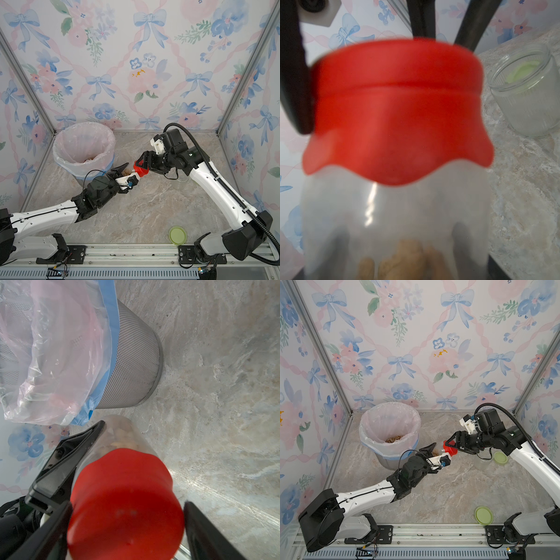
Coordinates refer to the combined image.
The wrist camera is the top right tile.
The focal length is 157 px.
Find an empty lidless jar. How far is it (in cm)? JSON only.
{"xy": [529, 92], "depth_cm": 21.5}
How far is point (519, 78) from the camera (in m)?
0.236
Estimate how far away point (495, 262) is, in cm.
6.3
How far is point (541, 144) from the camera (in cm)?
27.0
